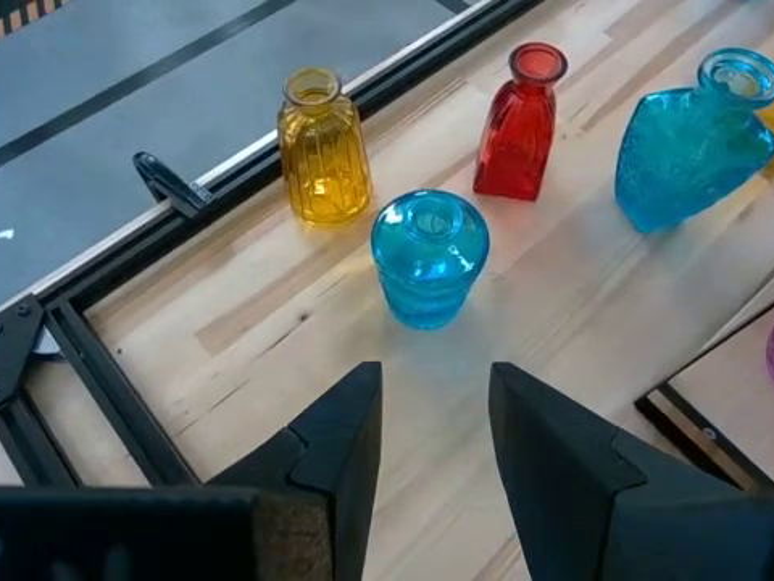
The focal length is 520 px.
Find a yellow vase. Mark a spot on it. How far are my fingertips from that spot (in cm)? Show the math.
Where the fingertips would meet: pixel (443, 386), depth ≈ 11.0 cm
Yellow vase: pixel (324, 168), depth ≈ 35.4 cm
Forward = object depth - fingertip depth = 35.4 - 11.0 = 24.4 cm
Right of the fingertips ≈ -5.8 cm
Down from the fingertips ≈ -10.4 cm
Distance = sqrt(forward^2 + right^2 + down^2) = sqrt(24.4^2 + (-5.8)^2 + (-10.4)^2) = 27.2 cm
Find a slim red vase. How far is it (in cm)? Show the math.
Location: (523, 113)
Opposite edges: (503, 195), (541, 44)
Size in the image = sqrt((541 - 503)^2 + (195 - 44)^2) = 156 px
Physical size ≈ 11.2 cm
Distance = focal length * physical size / size in the image = 520 * 11.2 / 156 = 37.3 cm
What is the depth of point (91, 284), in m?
0.366
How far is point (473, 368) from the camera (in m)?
0.352
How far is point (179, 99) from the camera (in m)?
1.658
